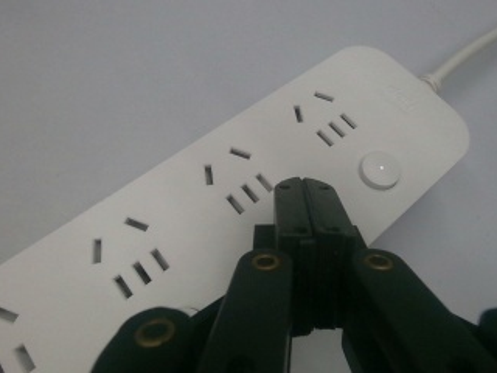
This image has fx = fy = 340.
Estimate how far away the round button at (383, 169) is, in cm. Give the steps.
True span ≈ 1.4 cm
Edge pixels: (360, 175), (397, 166)
Span in the image = √((397 − 360)² + (175 − 166)²) = 38 px
Distance from the camera = focal length × true span / span in the image = 340 × 1.4 / 38 = 12.5 cm
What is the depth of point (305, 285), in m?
0.074
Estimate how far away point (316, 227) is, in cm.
7.4
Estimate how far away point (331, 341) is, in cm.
11.6
